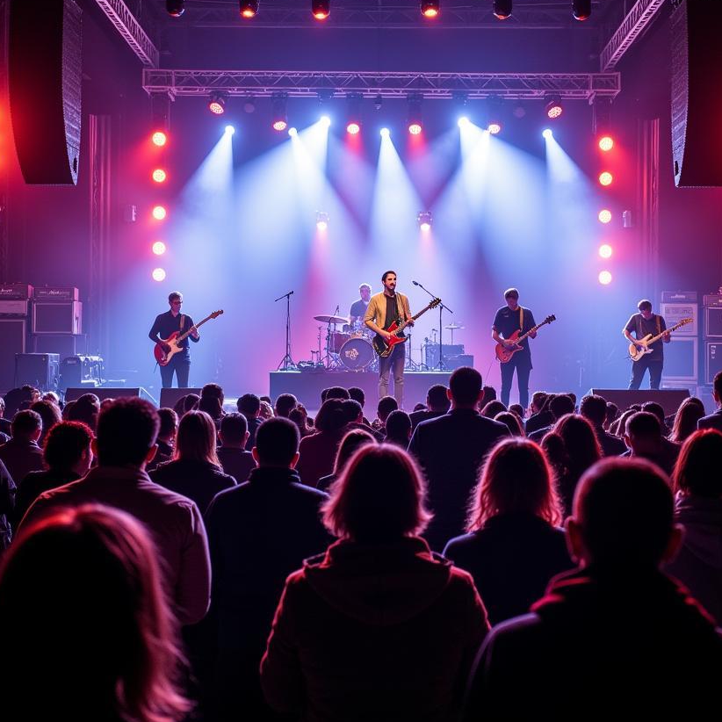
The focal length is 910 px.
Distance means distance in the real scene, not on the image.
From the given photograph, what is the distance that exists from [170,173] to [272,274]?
3038mm

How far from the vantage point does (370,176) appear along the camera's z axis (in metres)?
19.9

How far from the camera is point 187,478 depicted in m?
4.08

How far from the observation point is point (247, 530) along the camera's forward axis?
3250 millimetres

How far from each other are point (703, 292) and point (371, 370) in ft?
20.7

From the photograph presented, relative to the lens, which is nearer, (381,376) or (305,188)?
(381,376)

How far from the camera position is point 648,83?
54.5 feet

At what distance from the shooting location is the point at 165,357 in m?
13.4

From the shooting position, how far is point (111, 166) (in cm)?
1845

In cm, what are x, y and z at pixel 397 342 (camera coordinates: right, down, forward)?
(50, -25, 1239)

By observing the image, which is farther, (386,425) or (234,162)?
(234,162)

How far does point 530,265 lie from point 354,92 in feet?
17.6

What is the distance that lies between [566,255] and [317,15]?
9396 millimetres

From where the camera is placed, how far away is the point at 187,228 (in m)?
19.7

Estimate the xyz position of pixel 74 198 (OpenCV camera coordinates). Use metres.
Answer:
(-5.46, -3.09, 17.35)

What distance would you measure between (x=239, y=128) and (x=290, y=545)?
1763 centimetres

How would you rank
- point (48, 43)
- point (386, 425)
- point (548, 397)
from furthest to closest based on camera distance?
point (48, 43)
point (548, 397)
point (386, 425)

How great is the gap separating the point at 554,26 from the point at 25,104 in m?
12.7

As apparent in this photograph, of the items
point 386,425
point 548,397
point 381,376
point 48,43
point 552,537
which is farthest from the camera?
point 381,376

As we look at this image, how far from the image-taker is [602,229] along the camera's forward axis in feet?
63.4

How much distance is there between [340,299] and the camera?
65.5 ft

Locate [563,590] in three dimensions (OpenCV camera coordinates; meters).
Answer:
(0.35, 0.39, 1.55)

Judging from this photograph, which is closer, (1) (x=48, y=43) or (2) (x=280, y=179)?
(1) (x=48, y=43)
